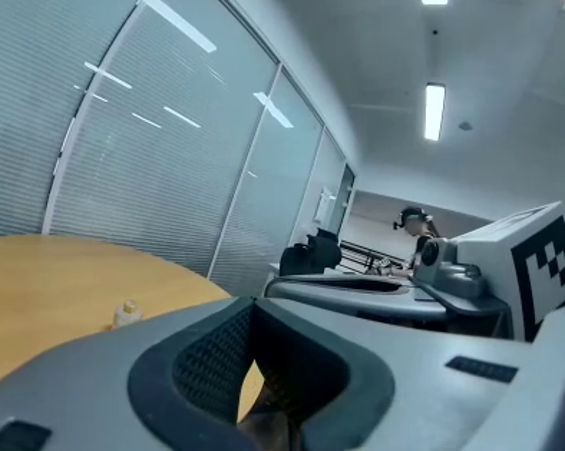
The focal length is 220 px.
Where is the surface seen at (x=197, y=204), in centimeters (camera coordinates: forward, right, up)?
(131.1, -54.5, 13.1)

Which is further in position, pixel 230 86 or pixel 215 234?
pixel 215 234

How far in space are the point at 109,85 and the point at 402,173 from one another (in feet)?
14.407

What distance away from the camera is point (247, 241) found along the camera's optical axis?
6.091 feet

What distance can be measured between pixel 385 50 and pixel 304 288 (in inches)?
127.45

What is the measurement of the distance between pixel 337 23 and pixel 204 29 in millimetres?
1966

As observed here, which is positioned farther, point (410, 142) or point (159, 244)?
point (410, 142)

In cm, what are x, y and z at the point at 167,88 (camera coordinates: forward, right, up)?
(88.3, -59.2, 70.9)

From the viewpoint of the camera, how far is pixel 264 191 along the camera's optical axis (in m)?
1.839

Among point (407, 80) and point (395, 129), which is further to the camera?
point (395, 129)

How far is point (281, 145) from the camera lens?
1838 mm

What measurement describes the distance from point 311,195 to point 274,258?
0.892m

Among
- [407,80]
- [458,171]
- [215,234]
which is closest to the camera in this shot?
[215,234]

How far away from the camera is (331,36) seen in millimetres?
1987

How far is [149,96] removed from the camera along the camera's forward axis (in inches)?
32.77

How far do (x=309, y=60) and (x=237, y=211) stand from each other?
166.0cm

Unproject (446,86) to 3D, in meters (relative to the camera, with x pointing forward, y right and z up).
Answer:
(2.261, 2.317, 1.794)

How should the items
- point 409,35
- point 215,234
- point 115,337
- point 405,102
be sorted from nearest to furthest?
point 115,337 → point 215,234 → point 409,35 → point 405,102

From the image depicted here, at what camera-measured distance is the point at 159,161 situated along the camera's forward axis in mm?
1010

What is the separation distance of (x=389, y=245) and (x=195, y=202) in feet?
14.640

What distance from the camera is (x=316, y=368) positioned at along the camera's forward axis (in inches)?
2.91

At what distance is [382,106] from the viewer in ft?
10.024

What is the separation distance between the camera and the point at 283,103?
1670mm
